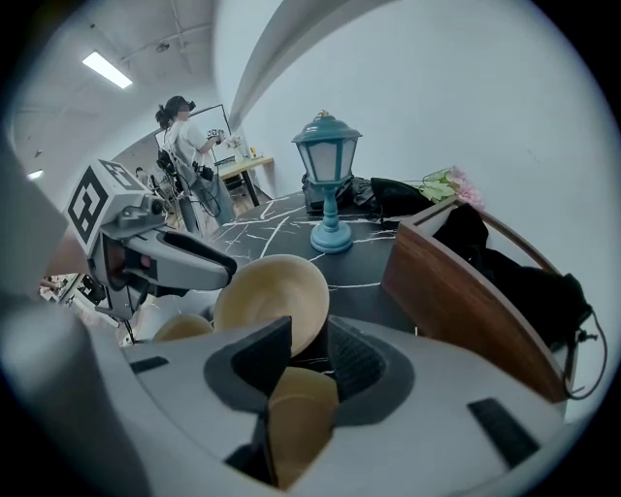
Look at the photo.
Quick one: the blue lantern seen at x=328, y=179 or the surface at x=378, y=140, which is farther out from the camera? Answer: The surface at x=378, y=140.
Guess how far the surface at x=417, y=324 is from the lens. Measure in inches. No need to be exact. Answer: 5 in.
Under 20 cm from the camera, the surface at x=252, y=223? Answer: No.
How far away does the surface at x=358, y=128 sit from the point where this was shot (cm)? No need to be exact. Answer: 45 cm.
